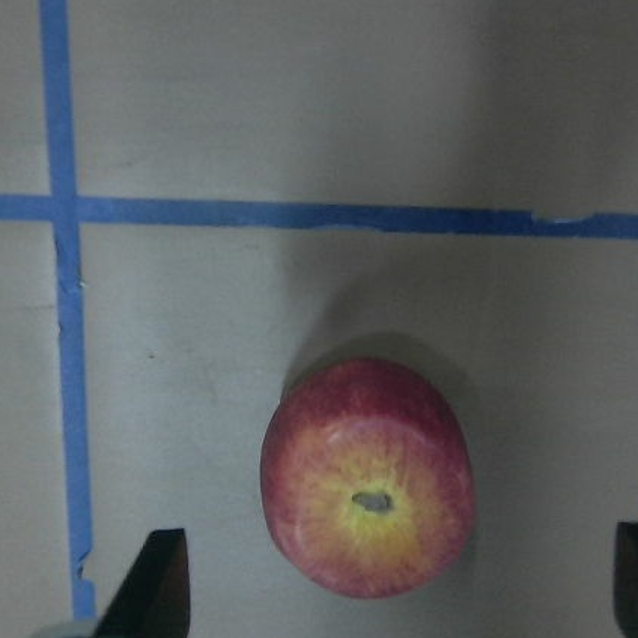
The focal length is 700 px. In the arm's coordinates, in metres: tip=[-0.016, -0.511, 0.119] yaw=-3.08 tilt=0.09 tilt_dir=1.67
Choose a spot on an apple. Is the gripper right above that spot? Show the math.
Apple: pixel (366, 471)
Going straight down, the gripper lands at: (382, 433)
Gap right in the image ≈ -0.005 m
Gap up in the image ≈ -0.012 m
Image right, in the arm's axes = (cos(yaw), sin(yaw)) = (cos(-3.08), sin(-3.08)) = (-0.998, -0.062)
Image up, in the arm's axes = (-sin(yaw), cos(yaw)) = (0.062, -0.998)
Move = gap right × image right + gap up × image up = -0.005 × (-0.998, -0.062) + (-0.012) × (0.062, -0.998) = (0.004, 0.012) m
Goal = tip + move = (-0.016, -0.511) + (0.004, 0.012) = (-0.012, -0.499) m
Length of the move = √(0.004² + 0.012²) = 0.013 m
Lined up (within 0.02 m)? 0.013 < 0.02, so yes
